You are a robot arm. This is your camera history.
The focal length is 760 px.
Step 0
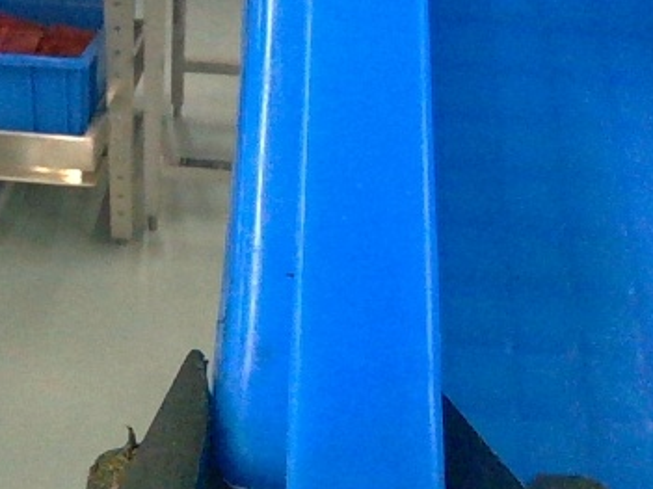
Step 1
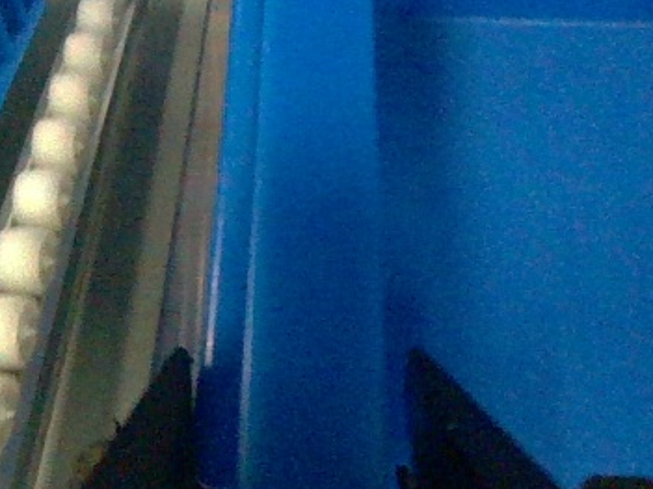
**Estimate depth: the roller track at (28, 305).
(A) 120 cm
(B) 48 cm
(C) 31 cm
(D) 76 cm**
(C) 31 cm

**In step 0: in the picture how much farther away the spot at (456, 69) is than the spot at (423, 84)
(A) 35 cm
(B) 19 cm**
(B) 19 cm

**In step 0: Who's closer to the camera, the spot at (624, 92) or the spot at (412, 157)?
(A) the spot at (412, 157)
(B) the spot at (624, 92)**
(A) the spot at (412, 157)

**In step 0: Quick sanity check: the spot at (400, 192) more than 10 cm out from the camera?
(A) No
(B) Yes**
(A) No

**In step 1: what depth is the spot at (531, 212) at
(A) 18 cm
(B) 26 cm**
(B) 26 cm

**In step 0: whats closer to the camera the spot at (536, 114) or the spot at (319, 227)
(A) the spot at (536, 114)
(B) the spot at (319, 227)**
(B) the spot at (319, 227)

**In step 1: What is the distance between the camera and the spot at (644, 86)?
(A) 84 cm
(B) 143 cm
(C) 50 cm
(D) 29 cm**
(D) 29 cm

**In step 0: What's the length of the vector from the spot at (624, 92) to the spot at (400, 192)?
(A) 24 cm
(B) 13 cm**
(A) 24 cm

